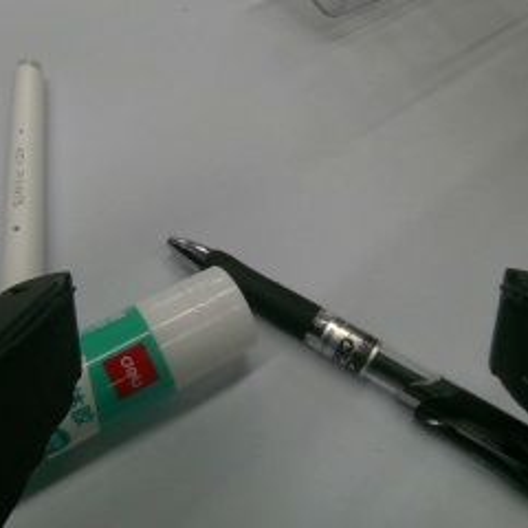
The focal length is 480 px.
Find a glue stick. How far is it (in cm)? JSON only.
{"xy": [159, 346], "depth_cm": 11.7}
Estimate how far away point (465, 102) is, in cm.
21.5
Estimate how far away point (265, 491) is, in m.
0.121
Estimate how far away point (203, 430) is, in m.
0.130
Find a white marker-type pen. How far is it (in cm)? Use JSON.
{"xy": [23, 258], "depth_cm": 14.7}
